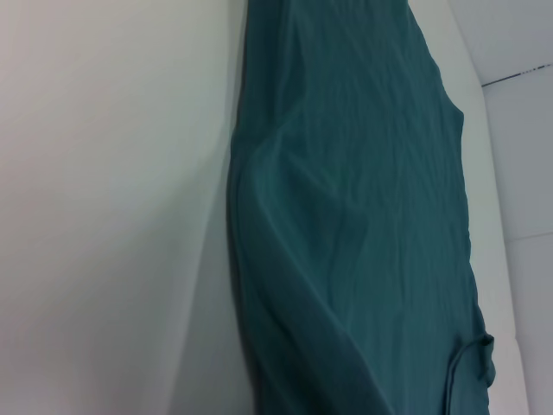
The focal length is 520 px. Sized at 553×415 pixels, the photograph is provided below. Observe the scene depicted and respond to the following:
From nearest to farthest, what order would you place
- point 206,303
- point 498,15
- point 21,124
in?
1. point 21,124
2. point 206,303
3. point 498,15

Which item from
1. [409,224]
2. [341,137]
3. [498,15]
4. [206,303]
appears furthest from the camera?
[498,15]

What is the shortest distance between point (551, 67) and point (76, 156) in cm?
116.4

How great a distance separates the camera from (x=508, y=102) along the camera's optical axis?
113.7 centimetres

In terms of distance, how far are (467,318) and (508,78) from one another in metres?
0.751

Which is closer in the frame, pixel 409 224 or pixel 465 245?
pixel 409 224

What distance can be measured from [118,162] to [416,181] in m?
0.411

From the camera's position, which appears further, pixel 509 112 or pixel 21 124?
pixel 509 112

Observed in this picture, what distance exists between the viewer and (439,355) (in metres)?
0.484

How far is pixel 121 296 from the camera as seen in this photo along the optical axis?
0.186 meters

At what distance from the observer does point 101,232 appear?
0.184 m

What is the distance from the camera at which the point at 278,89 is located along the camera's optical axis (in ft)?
0.930

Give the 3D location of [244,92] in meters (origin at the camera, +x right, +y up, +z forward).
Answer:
(-0.015, 0.064, 0.286)

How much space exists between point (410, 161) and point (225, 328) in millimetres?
374

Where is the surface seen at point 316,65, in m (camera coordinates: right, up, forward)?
(0.033, 0.106, 0.385)

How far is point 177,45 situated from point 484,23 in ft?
3.181

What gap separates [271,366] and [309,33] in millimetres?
248

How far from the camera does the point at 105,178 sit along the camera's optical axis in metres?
0.191

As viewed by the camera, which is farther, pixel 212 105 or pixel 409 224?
pixel 409 224

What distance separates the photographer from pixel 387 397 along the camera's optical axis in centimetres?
36.1

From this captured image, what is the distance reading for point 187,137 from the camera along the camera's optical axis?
23.8cm

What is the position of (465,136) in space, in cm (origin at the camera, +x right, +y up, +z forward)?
(31.9, 12.3, 87.1)

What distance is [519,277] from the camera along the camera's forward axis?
3.129 ft
